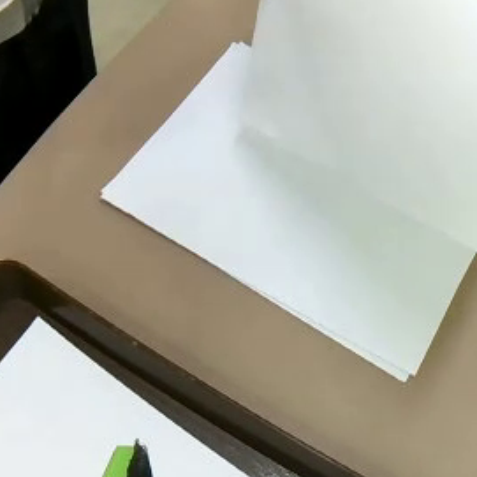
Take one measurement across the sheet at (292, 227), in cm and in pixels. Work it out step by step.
Real span ≈ 30.0 cm
Opposite edges: (170, 118), (426, 346)
Apparent span = √((426 - 170)² + (346 - 118)²) = 343 px
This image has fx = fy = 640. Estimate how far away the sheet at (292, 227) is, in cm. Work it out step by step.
Distance = focal length · real span / apparent span = 640 · 30.0 / 343 = 56.0 cm
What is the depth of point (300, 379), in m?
0.473
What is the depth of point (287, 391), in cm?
46.8
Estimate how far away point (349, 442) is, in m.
0.456
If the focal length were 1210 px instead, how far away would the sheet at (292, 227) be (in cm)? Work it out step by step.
Distance = focal length · real span / apparent span = 1210 · 30.0 / 343 = 105.8 cm
